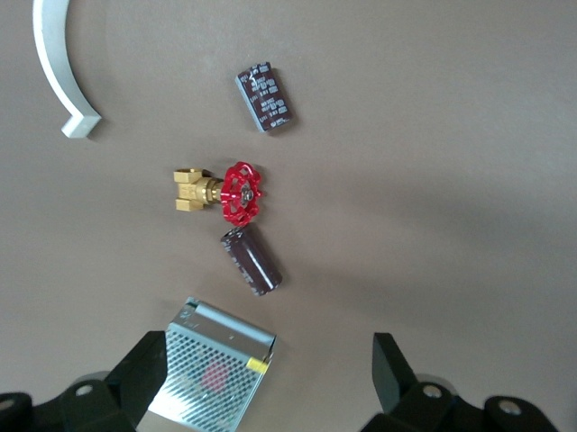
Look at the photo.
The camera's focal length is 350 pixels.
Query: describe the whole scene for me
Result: A plain greyish surface holds a brass valve with a red handwheel, two dark cylindrical capacitors and a perforated metal box with a yellow label. A curved white piece enters at the top left. Two black gripper fingers show at the bottom edge.
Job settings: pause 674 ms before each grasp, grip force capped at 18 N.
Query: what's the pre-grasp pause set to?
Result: The pause before each grasp is 674 ms.
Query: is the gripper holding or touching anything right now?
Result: No, nothing in its grasp.
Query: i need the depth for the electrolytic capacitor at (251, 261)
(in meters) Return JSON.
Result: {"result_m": 0.306}
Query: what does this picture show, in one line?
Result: A robot gripper's view of a few hardware and electronic parts, including a red-handled valve, dark capacitors and a perforated metal case, on a plain surface.
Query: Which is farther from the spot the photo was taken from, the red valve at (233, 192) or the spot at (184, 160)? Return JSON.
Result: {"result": "spot at (184, 160)"}
